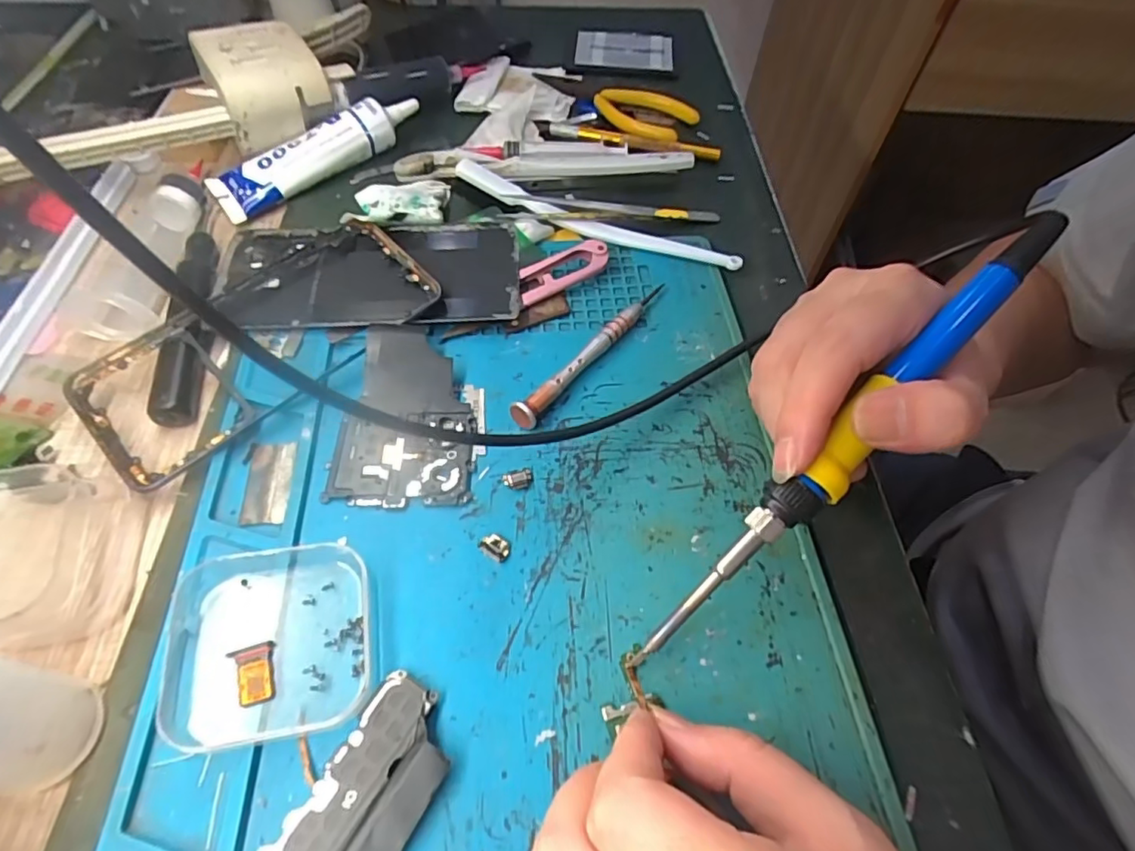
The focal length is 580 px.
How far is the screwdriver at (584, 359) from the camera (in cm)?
28.4
